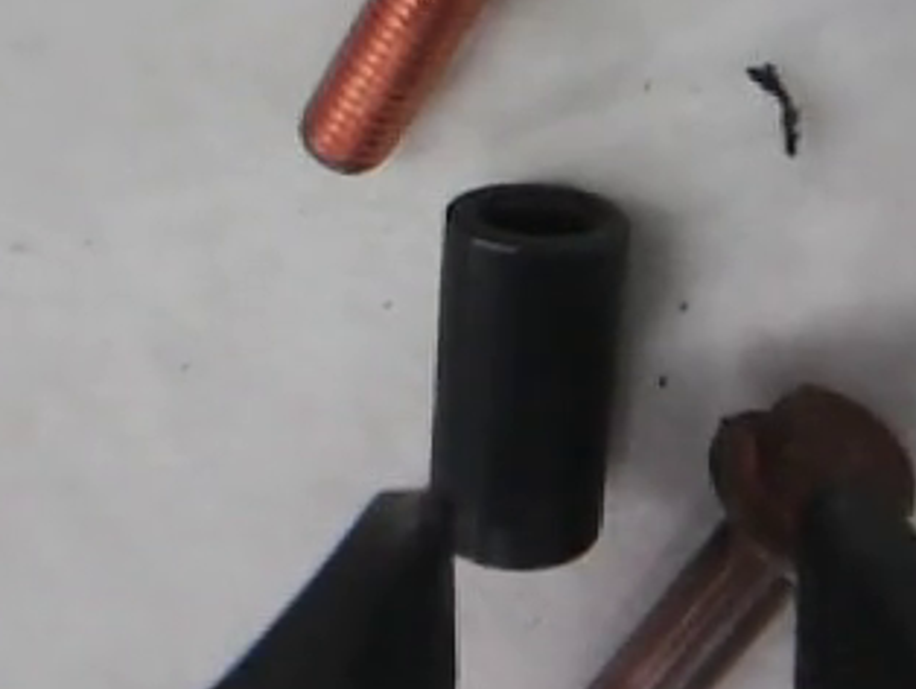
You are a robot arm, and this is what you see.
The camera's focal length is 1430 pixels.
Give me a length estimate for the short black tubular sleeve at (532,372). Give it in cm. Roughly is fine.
Approximately 4 cm.

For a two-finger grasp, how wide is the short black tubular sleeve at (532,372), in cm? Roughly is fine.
2 cm, roughly.

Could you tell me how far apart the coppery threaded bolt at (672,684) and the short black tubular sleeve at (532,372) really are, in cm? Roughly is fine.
Around 4 cm, point to point.

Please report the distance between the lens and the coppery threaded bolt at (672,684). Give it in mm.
Maybe 148 mm.

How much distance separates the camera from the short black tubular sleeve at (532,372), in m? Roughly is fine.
Estimated at 0.14 m.

